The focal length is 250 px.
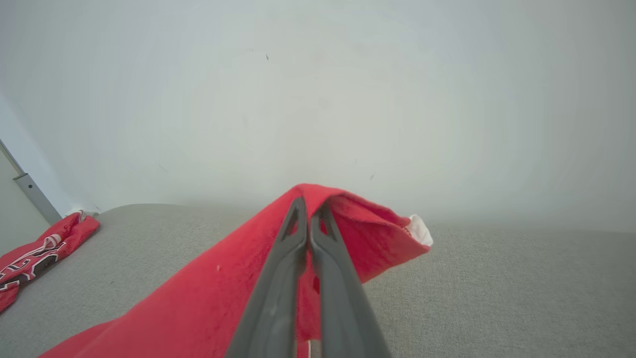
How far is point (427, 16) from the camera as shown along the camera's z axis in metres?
0.324

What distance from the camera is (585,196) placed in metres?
0.375

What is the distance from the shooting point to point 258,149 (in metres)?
0.518

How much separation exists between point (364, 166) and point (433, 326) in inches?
12.26

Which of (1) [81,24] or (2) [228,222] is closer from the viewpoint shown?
(2) [228,222]

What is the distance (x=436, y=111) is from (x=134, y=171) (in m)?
0.771

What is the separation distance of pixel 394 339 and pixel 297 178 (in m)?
0.377

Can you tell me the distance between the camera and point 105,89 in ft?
1.842

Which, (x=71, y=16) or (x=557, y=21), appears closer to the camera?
(x=557, y=21)

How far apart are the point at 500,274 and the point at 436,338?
0.111m

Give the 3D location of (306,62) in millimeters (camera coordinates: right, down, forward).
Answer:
(-22, -226, 402)

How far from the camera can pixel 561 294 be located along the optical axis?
8.81 inches

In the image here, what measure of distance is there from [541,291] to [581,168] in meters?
0.265

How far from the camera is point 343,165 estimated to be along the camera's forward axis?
0.481m

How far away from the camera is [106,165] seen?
704mm

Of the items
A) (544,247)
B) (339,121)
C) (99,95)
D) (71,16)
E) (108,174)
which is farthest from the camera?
(108,174)

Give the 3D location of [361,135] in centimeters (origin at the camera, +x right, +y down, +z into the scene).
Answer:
(7.7, -11.3, 43.9)

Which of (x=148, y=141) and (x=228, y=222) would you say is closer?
(x=228, y=222)

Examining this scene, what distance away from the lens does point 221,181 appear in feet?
1.957

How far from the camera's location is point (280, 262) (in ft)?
0.238

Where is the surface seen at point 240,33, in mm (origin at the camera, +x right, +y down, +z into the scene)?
(-134, -281, 408)

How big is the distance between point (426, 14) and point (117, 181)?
887mm

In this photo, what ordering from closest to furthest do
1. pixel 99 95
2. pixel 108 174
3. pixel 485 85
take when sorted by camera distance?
pixel 485 85
pixel 99 95
pixel 108 174
